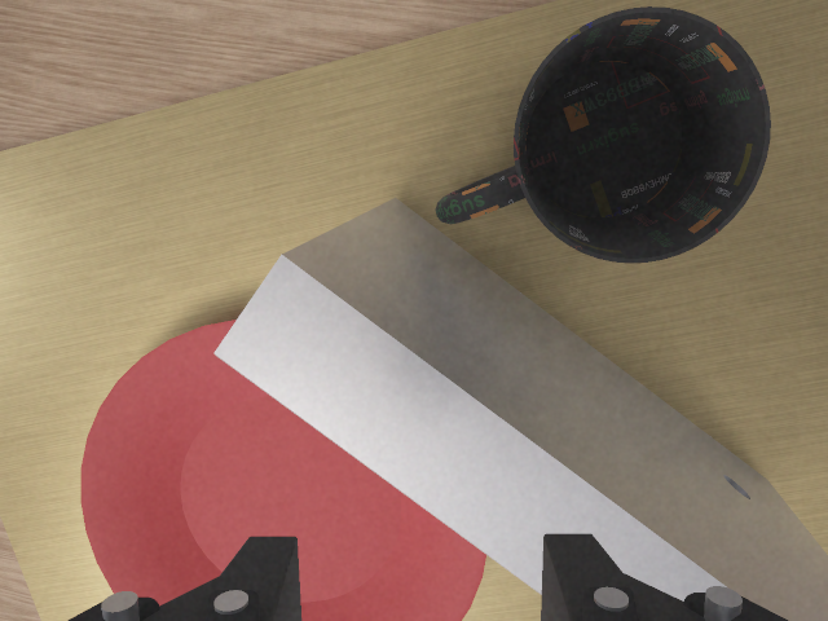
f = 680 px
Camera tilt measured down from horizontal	75°
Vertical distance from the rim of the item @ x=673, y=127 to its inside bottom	3.0 inches
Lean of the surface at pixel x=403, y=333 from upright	0°
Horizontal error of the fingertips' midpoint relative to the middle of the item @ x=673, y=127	3.6 inches
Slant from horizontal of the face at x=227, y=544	0°
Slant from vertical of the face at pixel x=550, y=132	90°
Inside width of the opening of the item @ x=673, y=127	2.9 inches
